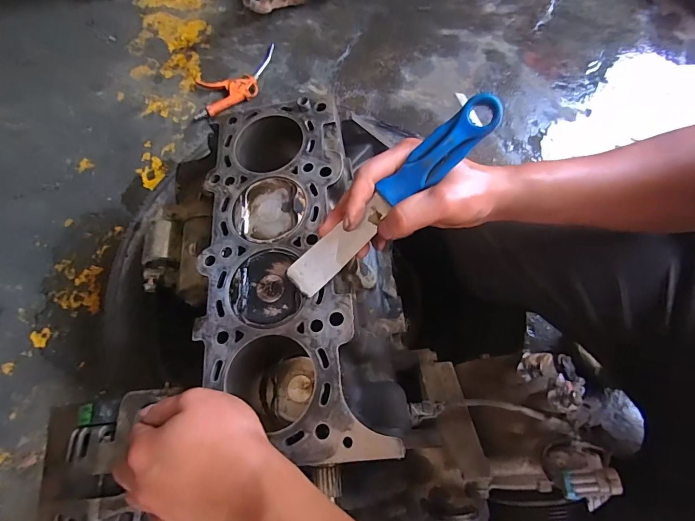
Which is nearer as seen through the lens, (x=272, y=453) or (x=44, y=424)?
(x=272, y=453)

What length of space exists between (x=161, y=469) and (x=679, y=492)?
1.499 feet

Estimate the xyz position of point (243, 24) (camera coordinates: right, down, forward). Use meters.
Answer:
(-0.240, -0.543, 0.865)

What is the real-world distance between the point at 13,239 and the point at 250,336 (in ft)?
2.324

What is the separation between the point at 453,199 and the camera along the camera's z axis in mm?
276

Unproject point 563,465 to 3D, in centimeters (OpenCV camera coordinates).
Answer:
(20.2, 19.3, 35.2)

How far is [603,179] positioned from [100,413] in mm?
511

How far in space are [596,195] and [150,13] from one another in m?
1.013

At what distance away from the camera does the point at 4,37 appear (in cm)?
79.1

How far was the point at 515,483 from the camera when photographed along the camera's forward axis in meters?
0.377

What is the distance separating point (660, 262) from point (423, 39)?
718 millimetres

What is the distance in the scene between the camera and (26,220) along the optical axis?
2.420ft

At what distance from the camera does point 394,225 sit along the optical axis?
28.1cm

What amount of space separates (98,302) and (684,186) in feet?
2.777

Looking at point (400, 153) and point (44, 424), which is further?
point (44, 424)

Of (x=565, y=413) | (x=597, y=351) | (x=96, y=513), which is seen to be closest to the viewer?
(x=96, y=513)

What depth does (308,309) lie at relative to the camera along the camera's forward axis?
1.042 ft

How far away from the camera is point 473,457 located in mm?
371

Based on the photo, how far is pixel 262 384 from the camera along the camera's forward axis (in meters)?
0.386

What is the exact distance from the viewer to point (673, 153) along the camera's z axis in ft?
1.064

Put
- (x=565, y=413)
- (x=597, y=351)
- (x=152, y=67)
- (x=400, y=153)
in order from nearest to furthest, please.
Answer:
(x=400, y=153)
(x=565, y=413)
(x=597, y=351)
(x=152, y=67)

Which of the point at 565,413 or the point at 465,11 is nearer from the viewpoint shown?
the point at 565,413

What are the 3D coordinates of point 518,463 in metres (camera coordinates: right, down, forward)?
(0.168, 0.199, 0.369)
